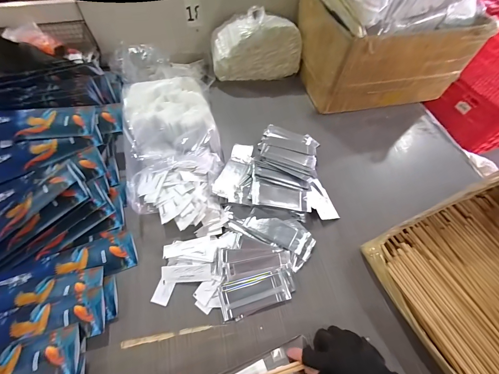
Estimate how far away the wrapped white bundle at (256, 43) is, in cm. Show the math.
Edge pixels: (210, 43), (301, 43)
Real size ~ 27.7 cm
Size in the image = 301 - 210 = 91 px
Focal length ~ 240 px
Distance = focal length * real size / size in the image = 240 * 27.7 / 91 = 73.1 cm
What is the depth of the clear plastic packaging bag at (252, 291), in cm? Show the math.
Edge pixels: (220, 306), (294, 285)
Real size ~ 14.0 cm
Size in the image = sqrt((294 - 220)**2 + (306 - 285)**2) = 77 px
Distance = focal length * real size / size in the image = 240 * 14.0 / 77 = 43.6 cm
